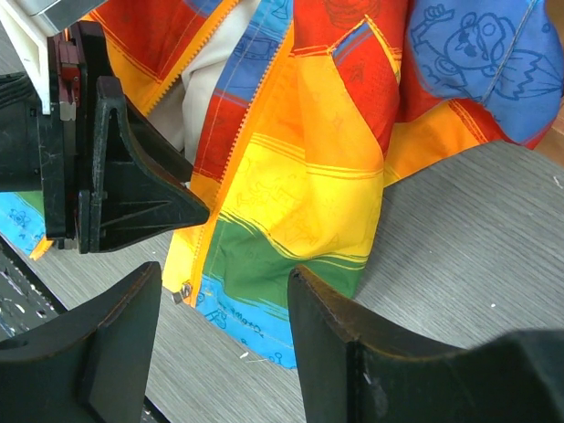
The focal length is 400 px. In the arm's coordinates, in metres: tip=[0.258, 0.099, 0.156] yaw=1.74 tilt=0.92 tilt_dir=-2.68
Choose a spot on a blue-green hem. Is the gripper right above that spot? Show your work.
Blue-green hem: at (276, 275)
Going straight down, the gripper lands at: (279, 252)
Error right in the image ≈ -0.005 m
Error up in the image ≈ -0.015 m
Image right, in the arm's axes = (cos(yaw), sin(yaw)) = (cos(1.74), sin(1.74)) = (-0.168, 0.986)
Image up, in the arm's axes = (-sin(yaw), cos(yaw)) = (-0.986, -0.168)
Move = error right * image right + error up * image up = -0.005 * (-0.168, 0.986) + (-0.015) * (-0.986, -0.168) = (0.016, -0.002) m
Target = tip + move = (0.258, 0.099) + (0.016, -0.002) = (0.274, 0.097) m
Distance to move = sqrt(0.016^2 + (-0.002)^2) = 0.016 m
Lined up (within 0.02 m)? 0.016 < 0.02, so yes
